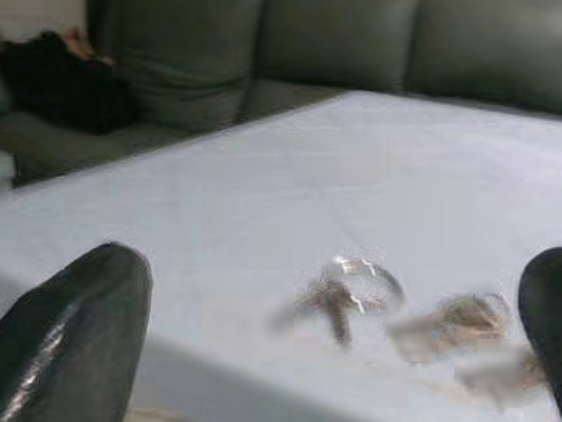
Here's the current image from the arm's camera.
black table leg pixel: not in view
straight-line distance the surface at 240,293 to the keys at 337,299: 4.9 cm
range to the surface at 162,369: 24.9 cm
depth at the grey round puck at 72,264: can't see any grey round puck
